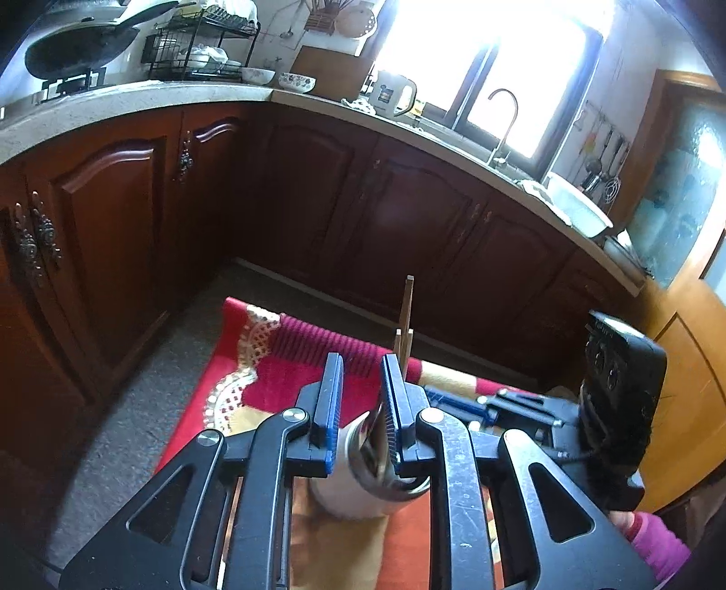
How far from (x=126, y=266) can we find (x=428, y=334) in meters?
1.14

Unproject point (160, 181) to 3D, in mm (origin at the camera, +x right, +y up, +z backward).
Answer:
(-463, 268, -490)

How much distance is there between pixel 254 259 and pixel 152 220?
2.097 feet

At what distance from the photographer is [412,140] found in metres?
0.74

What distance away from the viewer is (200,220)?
754mm

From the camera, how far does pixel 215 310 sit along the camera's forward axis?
0.96 m

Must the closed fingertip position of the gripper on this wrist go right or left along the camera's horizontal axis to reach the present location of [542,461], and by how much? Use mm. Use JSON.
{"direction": "right", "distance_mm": 51}

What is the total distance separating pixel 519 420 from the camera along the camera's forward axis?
0.16 meters

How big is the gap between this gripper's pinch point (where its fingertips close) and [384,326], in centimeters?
109.9

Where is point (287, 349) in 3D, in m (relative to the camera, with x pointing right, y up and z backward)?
(-0.090, -0.066, -0.339)

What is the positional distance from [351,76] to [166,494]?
1491 mm

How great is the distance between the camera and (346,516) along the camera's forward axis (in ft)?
0.71

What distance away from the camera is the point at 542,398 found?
18.0cm

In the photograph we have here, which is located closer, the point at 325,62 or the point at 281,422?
the point at 281,422

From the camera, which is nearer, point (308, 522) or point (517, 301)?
point (308, 522)

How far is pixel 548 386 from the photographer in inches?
47.73

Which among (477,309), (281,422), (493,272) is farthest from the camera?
(477,309)

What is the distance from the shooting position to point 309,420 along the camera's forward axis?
81 mm

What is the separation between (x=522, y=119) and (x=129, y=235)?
172.1 centimetres

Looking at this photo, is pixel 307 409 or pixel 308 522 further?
pixel 308 522

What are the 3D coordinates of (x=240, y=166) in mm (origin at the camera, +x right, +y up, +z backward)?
(-414, 457, -840)

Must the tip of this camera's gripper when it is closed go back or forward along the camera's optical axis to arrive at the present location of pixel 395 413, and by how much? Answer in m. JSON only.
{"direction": "back", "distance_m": 0.043}

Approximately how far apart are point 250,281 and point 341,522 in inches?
41.46

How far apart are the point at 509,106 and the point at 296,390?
153.8 cm

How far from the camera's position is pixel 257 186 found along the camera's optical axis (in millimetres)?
947

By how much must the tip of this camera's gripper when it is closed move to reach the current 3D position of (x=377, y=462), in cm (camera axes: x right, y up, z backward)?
(1.3, -8.3, -4.4)

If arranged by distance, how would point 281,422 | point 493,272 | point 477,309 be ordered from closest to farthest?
point 281,422 → point 493,272 → point 477,309
